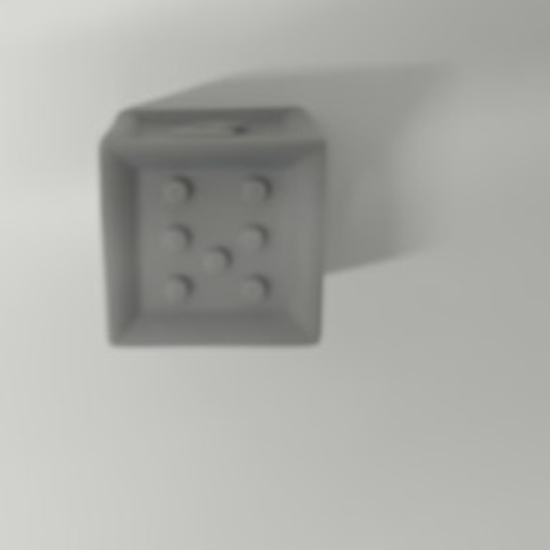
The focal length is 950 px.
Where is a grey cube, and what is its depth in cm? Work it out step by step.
Position in the image: (214, 190)
Edges: (104, 226), (321, 226)
Span in the image = 321 - 104 = 217 px
Physical span ≈ 5.3 cm
Depth = focal length × physical span / span in the image = 950 × 5.3 / 217 = 23.2 cm
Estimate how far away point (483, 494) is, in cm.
31.1
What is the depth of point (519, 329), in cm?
29.4
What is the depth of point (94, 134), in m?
0.277
